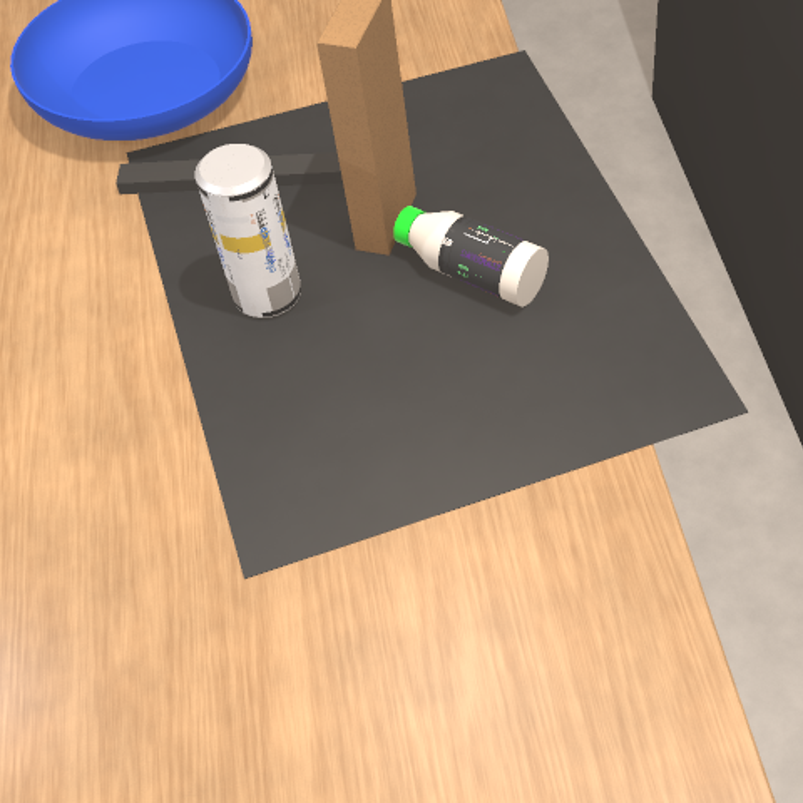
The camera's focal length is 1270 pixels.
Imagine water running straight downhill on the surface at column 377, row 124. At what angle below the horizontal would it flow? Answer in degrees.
89

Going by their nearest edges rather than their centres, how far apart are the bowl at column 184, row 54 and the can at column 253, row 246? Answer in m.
0.160

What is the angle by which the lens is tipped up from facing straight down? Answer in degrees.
38

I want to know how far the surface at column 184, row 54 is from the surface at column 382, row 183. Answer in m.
0.331

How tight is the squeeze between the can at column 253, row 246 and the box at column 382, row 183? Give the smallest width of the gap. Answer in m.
0.054

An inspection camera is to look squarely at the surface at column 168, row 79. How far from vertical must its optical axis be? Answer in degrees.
0

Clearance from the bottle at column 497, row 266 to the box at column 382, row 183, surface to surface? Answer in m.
0.006

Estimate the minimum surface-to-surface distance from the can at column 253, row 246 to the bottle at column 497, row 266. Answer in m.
0.079

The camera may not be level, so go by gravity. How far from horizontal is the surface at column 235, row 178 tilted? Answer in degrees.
2

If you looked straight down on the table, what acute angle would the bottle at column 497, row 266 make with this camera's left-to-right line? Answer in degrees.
34

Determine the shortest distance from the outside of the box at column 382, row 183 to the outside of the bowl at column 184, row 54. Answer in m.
0.158

